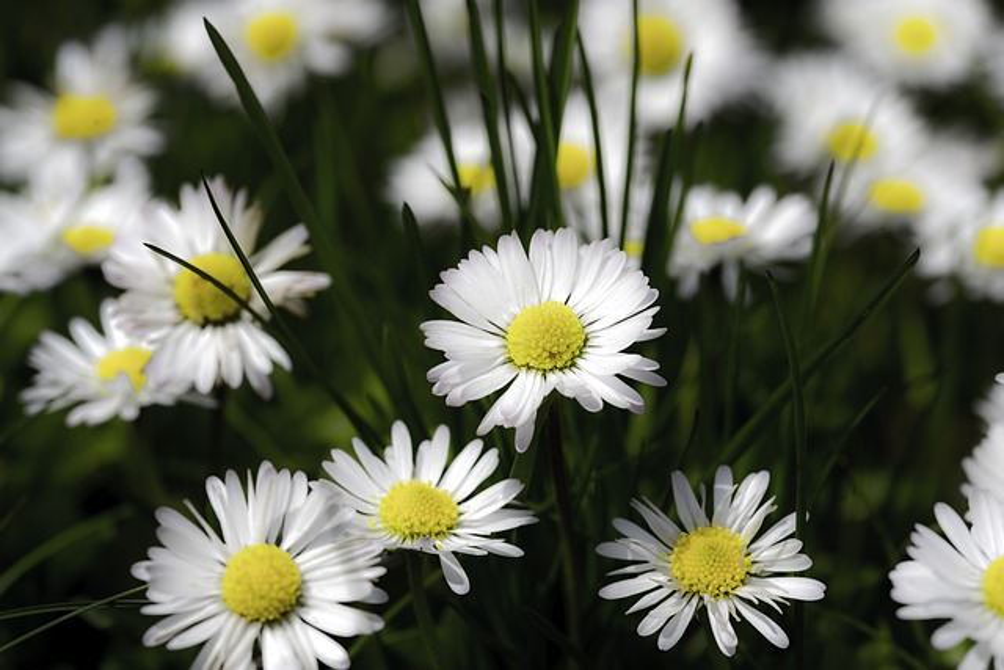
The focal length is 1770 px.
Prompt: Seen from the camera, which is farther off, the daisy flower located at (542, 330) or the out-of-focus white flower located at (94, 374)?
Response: the out-of-focus white flower

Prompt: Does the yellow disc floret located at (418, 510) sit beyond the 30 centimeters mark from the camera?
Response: no

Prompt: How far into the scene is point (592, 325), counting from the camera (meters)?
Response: 0.174 meters

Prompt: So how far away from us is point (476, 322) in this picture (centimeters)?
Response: 17.3 centimeters

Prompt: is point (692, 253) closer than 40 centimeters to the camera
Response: yes

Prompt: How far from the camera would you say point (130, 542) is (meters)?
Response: 0.224 meters

